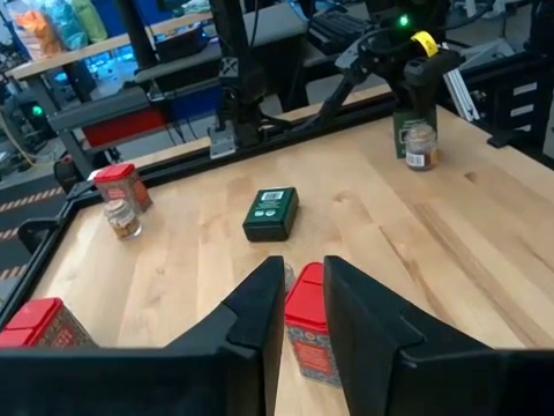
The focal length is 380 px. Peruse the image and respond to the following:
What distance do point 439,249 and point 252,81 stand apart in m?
0.42

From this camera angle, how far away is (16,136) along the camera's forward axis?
3.77 m

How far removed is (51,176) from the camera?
3386 millimetres

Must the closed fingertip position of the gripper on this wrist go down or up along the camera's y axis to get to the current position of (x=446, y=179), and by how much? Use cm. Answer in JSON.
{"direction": "up", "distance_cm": 5.8}

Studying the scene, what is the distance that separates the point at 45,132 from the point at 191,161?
431.5 centimetres

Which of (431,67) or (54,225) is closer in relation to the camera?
(431,67)

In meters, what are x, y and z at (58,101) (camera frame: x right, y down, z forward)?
(-1.370, -0.669, 2.303)

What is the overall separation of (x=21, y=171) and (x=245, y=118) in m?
3.97

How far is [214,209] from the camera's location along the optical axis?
1.954ft

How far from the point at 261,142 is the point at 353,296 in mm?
660

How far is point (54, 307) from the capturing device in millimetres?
363

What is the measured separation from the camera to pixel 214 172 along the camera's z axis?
704mm

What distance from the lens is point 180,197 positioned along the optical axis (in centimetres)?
65.7

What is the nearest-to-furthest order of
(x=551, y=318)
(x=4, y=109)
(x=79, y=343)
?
(x=551, y=318) → (x=79, y=343) → (x=4, y=109)

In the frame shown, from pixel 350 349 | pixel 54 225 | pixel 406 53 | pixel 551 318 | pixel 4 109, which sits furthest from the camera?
pixel 4 109

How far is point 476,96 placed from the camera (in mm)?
731

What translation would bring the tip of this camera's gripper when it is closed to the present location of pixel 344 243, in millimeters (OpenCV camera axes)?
(74, 23, 346)

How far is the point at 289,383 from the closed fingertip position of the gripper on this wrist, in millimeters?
251

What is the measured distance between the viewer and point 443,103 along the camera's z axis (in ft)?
2.30

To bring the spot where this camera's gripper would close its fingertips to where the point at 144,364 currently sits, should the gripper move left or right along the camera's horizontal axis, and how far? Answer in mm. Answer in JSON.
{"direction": "left", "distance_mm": 20}

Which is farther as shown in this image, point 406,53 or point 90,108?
point 90,108

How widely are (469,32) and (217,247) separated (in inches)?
138.80

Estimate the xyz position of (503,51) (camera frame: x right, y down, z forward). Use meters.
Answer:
(1.599, -1.104, 2.654)

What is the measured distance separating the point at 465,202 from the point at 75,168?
2.46 meters

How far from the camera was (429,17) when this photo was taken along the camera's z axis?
461 mm

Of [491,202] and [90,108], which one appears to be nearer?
[491,202]

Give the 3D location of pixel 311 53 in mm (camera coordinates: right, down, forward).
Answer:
(87, -398, 970)
